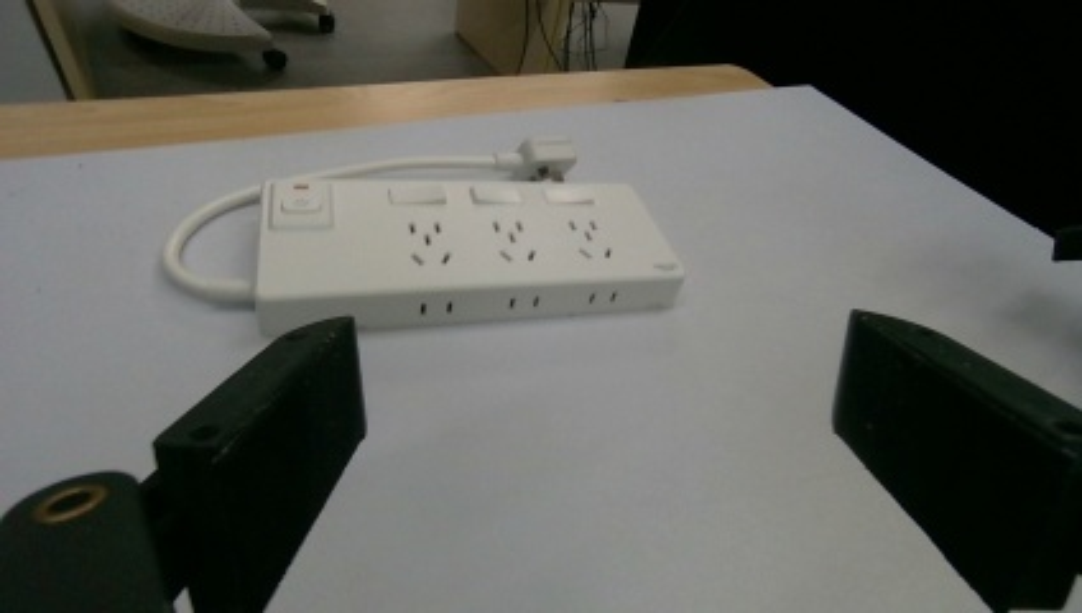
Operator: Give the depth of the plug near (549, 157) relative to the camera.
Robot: roughly 34.4 cm
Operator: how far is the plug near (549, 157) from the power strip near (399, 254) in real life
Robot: roughly 12.7 cm
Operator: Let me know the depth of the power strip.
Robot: roughly 26.5 cm
